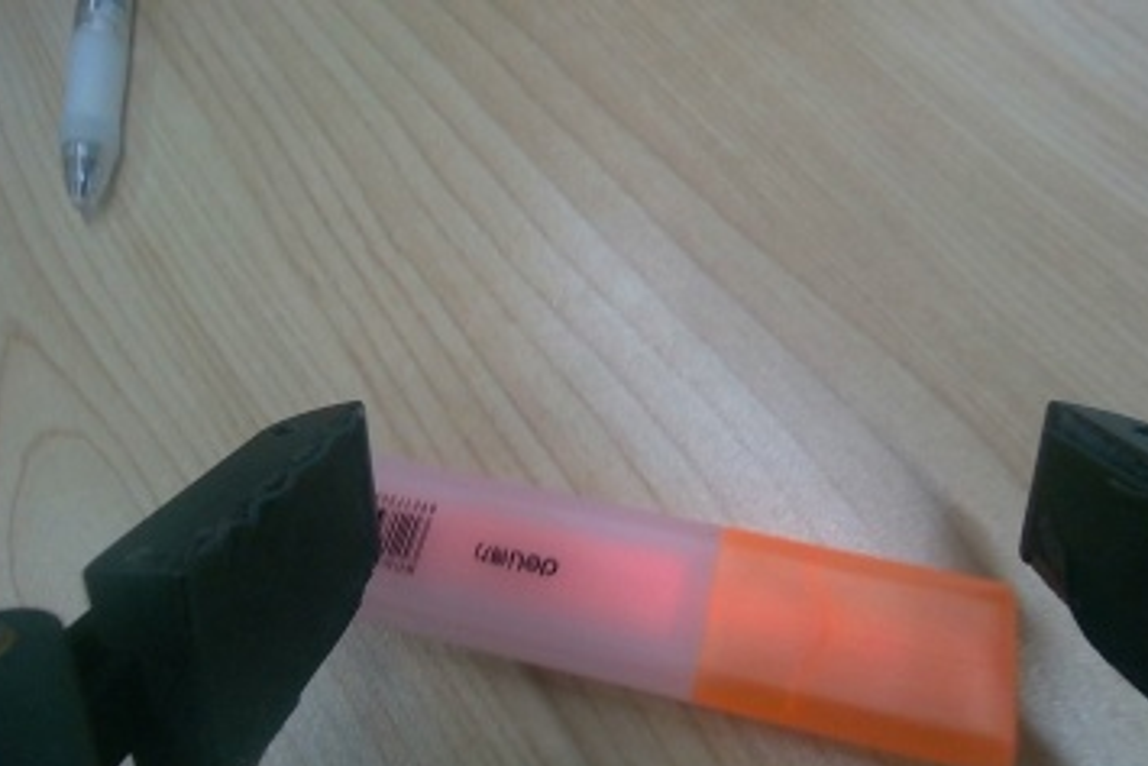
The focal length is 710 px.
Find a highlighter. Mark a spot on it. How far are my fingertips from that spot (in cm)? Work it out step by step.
Where the fingertips would meet: at (691, 428), depth ≈ 11.2 cm
Highlighter: at (680, 615), depth ≈ 9.3 cm
Forward = object depth − fingertip depth = 9.3 − 11.2 = -1.9 cm
Right of the fingertips ≈ -0.3 cm
Down from the fingertips ≈ 2.4 cm
Straight-line distance = √(forward² + right² + down²) = √((-1.9)² + (-0.3)² + 2.4²) = 3.1 cm
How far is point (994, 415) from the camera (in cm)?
11.8
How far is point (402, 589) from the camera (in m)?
0.100
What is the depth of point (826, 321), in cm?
12.9
